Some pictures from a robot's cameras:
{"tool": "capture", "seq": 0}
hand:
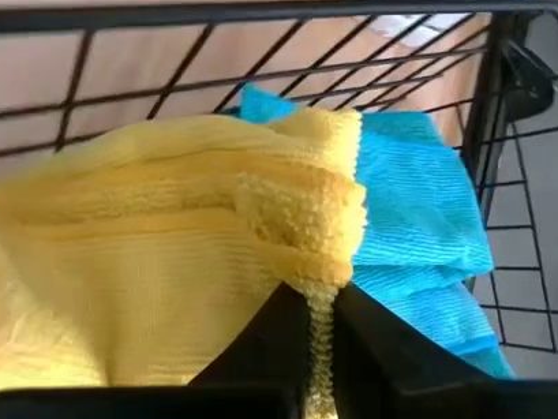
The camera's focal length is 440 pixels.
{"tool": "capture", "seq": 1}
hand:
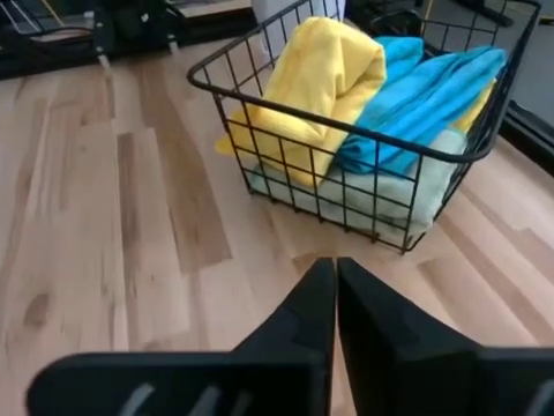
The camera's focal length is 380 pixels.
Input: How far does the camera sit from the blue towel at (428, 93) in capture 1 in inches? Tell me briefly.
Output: About 12.7 inches from the camera.
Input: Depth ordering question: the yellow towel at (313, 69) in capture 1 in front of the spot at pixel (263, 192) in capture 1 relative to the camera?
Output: yes
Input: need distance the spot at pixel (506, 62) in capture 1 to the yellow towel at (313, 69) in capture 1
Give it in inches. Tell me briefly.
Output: Somewhere around 8.2 inches.
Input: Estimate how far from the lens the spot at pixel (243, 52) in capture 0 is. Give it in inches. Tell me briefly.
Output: Somewhere near 9.7 inches.
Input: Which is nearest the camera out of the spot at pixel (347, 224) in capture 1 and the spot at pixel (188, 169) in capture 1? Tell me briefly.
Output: Should be the spot at pixel (347, 224) in capture 1.
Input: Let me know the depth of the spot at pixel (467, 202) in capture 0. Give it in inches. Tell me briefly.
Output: Maybe 8.8 inches.
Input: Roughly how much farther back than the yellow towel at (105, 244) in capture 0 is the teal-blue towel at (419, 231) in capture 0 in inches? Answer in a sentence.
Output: Depth difference is 3.1 inches.
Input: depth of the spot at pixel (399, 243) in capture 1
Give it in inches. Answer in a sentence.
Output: The camera is 12.2 inches from the spot at pixel (399, 243) in capture 1.
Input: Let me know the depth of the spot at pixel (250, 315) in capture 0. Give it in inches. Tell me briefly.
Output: 4.2 inches, roughly.
